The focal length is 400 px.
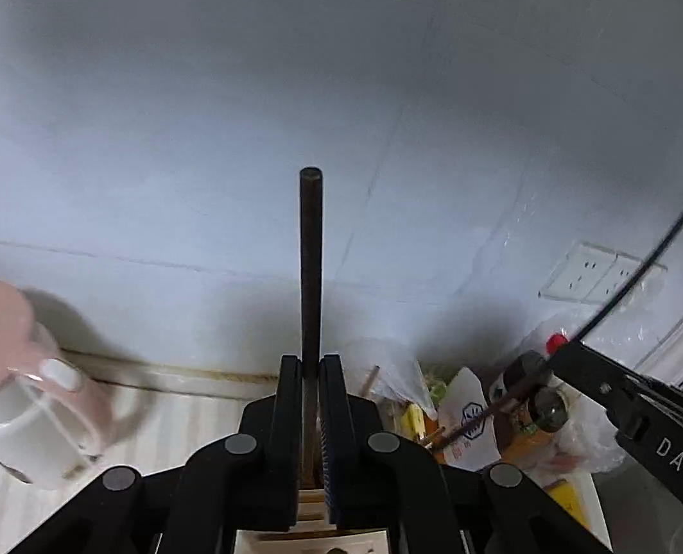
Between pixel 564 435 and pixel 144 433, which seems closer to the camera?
pixel 144 433

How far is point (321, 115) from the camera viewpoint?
260mm

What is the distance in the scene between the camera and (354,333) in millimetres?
451

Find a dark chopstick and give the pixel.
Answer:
(311, 277)

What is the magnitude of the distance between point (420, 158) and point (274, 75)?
0.130m

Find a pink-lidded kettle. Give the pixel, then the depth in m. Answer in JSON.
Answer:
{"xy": [2, 379], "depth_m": 0.208}

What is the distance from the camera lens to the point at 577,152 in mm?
304

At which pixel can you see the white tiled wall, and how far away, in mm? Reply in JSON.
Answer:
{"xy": [240, 52], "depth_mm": 218}

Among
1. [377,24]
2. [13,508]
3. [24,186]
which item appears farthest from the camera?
[13,508]

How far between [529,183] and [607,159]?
9.8 centimetres

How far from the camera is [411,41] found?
0.226 m

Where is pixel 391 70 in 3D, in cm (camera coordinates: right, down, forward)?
(3.6, -14.0, 24.1)

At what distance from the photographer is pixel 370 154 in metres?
0.288

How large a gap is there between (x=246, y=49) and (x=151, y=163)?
115 millimetres

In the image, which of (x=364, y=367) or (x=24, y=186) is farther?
(x=364, y=367)

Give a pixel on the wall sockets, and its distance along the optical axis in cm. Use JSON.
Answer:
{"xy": [603, 272], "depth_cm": 43.8}

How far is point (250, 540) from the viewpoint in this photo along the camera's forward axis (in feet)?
0.730

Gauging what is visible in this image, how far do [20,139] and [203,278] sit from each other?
215mm

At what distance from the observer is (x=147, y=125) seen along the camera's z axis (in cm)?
24.2

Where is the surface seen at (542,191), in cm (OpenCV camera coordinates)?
(19.2, -7.9, 33.2)

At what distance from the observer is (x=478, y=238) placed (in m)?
0.366
